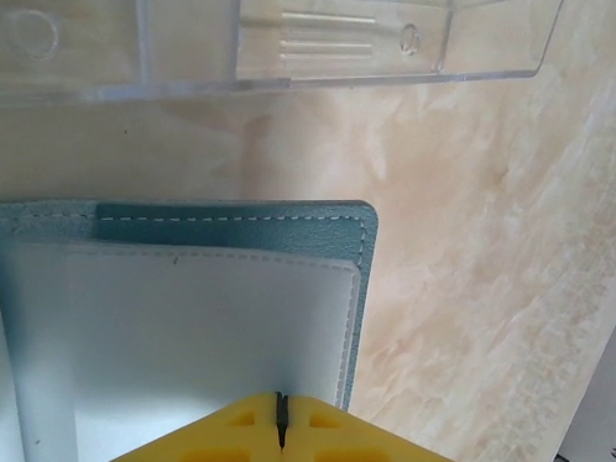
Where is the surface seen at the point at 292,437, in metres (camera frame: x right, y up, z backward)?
(-0.002, -0.031, -0.072)

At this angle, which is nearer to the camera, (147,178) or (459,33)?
(147,178)

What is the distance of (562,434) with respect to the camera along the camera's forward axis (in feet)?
1.767

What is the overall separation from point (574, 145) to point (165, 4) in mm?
233

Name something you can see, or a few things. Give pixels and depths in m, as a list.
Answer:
- bench (485, 252): 0.229 m
- trays (349, 17): 0.123 m
- card holder (238, 221): 0.101 m

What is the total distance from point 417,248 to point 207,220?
10.7 centimetres

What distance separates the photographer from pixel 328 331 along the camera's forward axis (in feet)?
0.321

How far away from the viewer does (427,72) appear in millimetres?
152

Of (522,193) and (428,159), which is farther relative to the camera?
(522,193)

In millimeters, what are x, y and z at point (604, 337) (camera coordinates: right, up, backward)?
(297, -108, -500)

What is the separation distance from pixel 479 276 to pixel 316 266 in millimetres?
162

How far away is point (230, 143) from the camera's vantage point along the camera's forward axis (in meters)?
0.111

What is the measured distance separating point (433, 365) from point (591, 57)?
16.1 centimetres

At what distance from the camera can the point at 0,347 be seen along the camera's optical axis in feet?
0.258

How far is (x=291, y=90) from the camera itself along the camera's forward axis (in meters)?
0.118

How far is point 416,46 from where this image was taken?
5.66 inches

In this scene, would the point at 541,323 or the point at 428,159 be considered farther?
the point at 541,323

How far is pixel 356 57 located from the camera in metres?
0.129
